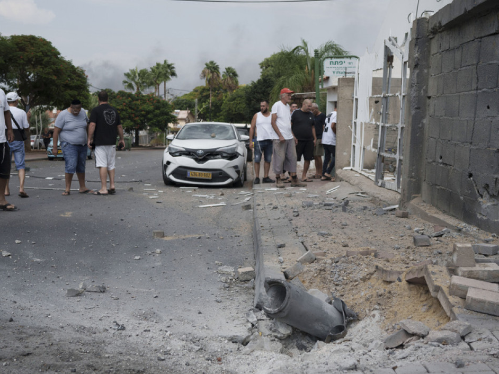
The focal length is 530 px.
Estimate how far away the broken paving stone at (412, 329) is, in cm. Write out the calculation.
Edge pixels: (399, 323), (429, 331)
Actual size ≈ 17.5 cm
Apparent size = √((429 − 399)² + (331 − 323)²) = 31 px
Distance = focal length × actual size / apparent size = 530 × 17.5 / 31 = 299.2 cm
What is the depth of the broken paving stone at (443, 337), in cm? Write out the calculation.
Edge pixels: (425, 337), (461, 337)
Actual size ≈ 18.7 cm
Apparent size = 461 − 425 = 36 px
Distance = focal length × actual size / apparent size = 530 × 18.7 / 36 = 275.3 cm
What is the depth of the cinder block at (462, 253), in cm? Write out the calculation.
Edge pixels: (463, 243), (463, 266)
Actual size ≈ 15.9 cm
Apparent size = 266 − 243 = 23 px
Distance = focal length × actual size / apparent size = 530 × 15.9 / 23 = 366.4 cm
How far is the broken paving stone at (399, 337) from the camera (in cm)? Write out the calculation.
Edge pixels: (384, 348), (408, 332)
Actual size ≈ 15.7 cm
Apparent size = √((408 − 384)² + (348 − 332)²) = 29 px
Distance = focal length × actual size / apparent size = 530 × 15.7 / 29 = 286.9 cm
